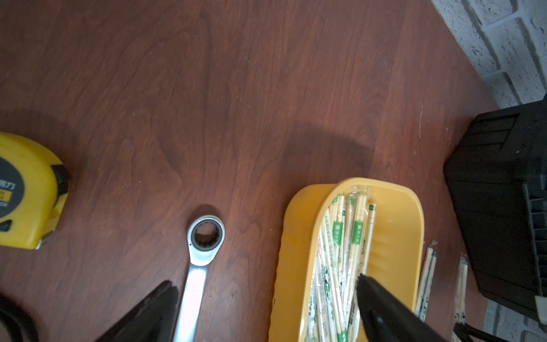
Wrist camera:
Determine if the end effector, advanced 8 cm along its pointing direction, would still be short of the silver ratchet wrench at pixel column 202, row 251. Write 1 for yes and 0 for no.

0

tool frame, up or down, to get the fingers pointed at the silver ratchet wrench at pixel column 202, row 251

down

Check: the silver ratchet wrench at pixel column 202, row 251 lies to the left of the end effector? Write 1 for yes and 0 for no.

1

